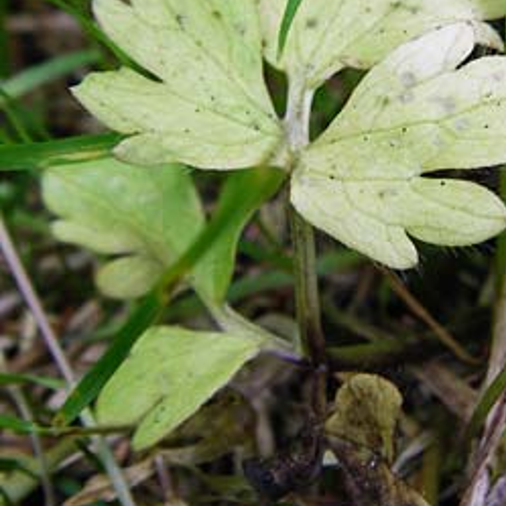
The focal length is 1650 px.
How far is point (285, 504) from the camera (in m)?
0.249
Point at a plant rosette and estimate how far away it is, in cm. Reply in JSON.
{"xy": [328, 39], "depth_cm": 23.8}
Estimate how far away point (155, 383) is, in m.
0.240
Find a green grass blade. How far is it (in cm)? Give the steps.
Pixel: (147, 311)
Edge pixels: (59, 423), (240, 190)
Span in the image = √((240 − 59)² + (423 − 190)²) = 295 px
Real span ≈ 3.8 cm
Distance = focal length × real span ÷ span in the image = 1650 × 3.8 ÷ 295 = 21.3 cm
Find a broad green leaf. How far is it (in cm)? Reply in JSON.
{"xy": [423, 143], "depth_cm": 21.8}
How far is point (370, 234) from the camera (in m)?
0.216
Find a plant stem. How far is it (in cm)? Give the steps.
Pixel: (307, 289)
Edge pixels: (291, 206), (315, 364)
Span in the image = √((315 − 291)² + (364 − 206)²) = 160 px
Real span ≈ 2.3 cm
Distance = focal length × real span ÷ span in the image = 1650 × 2.3 ÷ 160 = 23.7 cm
